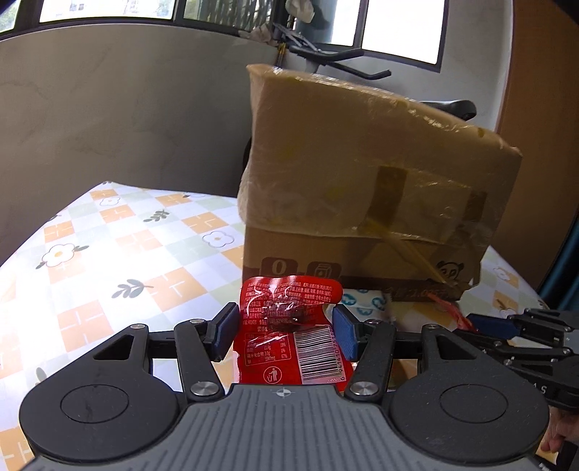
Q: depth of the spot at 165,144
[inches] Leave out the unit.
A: 42.9
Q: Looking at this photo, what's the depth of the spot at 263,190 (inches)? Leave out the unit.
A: 8.7
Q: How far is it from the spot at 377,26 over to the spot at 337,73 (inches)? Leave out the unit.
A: 17.1
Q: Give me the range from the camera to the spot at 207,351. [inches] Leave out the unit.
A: 3.7
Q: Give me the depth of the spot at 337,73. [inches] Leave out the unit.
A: 48.1
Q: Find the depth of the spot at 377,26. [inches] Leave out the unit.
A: 44.1
